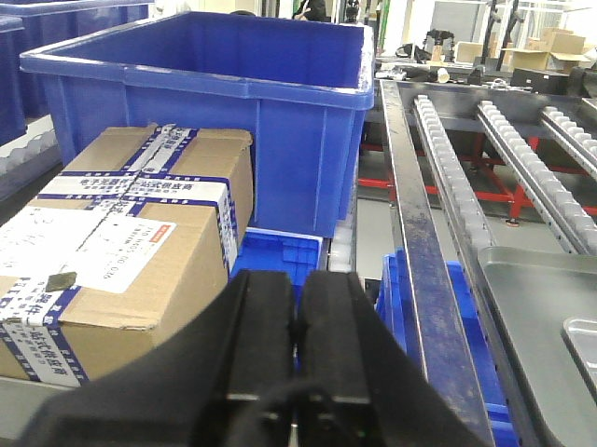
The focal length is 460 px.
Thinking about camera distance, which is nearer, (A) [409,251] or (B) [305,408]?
(B) [305,408]

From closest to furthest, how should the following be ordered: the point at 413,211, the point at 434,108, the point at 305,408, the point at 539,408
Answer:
the point at 305,408 → the point at 539,408 → the point at 413,211 → the point at 434,108

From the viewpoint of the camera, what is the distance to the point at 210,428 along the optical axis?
0.06 meters

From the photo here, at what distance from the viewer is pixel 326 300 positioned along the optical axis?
0.332 feet

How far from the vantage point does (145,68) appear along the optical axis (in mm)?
440

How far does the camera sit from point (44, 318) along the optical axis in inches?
10.08

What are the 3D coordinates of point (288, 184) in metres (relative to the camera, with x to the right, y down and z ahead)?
(0.001, -0.019, 0.478)

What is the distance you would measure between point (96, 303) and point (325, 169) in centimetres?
26.2

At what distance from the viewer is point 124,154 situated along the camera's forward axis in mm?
426

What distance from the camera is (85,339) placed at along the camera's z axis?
0.26m

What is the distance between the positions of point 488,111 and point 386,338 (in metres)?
1.02

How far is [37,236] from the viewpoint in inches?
12.72

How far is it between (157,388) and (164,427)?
0.01 m

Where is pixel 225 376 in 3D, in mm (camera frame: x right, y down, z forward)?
(-10, 28, 75)

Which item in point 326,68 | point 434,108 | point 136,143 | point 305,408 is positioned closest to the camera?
point 305,408

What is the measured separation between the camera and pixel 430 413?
0.222 ft

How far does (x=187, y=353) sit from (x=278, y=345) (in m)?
0.02

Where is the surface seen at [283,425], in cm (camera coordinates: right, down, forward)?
(-0.1, 3.5, 7.4)

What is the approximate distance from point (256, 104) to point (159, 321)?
0.25 meters

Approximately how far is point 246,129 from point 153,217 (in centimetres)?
15.4

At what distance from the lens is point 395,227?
54.0 cm

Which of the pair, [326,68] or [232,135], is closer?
[232,135]

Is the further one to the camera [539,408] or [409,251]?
[409,251]
